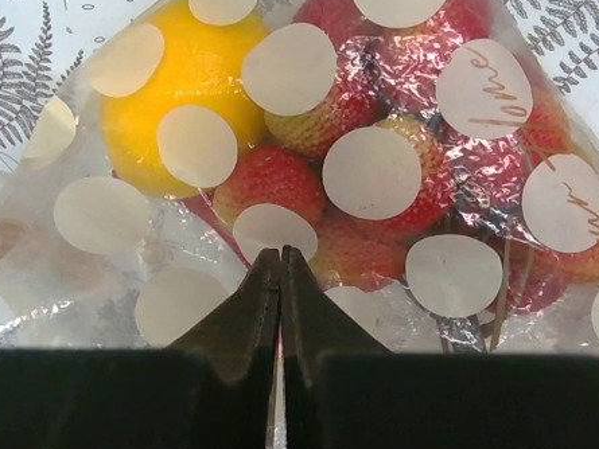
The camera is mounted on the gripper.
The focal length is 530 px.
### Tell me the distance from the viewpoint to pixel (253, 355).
Approximately 7.8 centimetres.

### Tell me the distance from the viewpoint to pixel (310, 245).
Approximately 17.7 centimetres.

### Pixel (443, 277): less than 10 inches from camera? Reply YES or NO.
YES.

